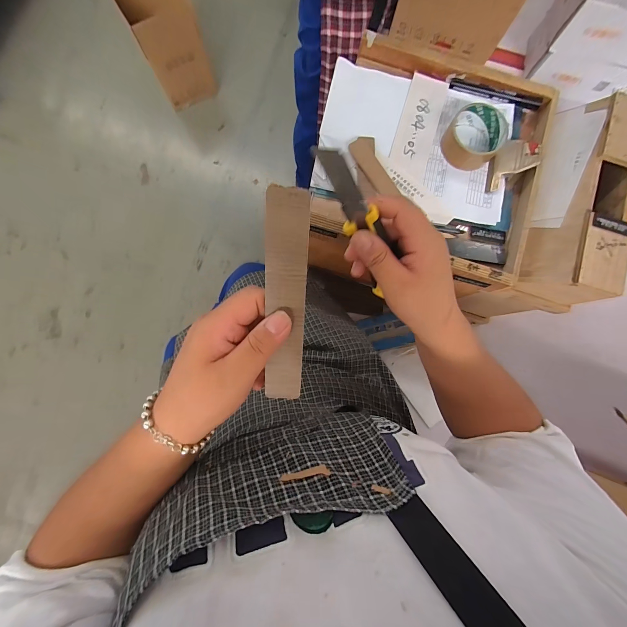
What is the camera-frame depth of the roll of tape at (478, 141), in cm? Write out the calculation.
Edges: (497, 109), (449, 164)
Physical size parallel to the image plane ~ 11.4 cm
Size in the image = sqrt((497 - 449)**2 + (164 - 109)**2) = 73 px
Focal length ~ 280 px
Depth = focal length * physical size / size in the image = 280 * 11.4 / 73 = 43.7 cm
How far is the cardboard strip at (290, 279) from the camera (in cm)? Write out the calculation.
Edges: (287, 187), (286, 399)
Physical size parallel to the image plane ~ 15.0 cm
Size in the image = sqrt((287 - 286)**2 + (399 - 187)**2) = 212 px
Depth = focal length * physical size / size in the image = 280 * 15.0 / 212 = 19.8 cm
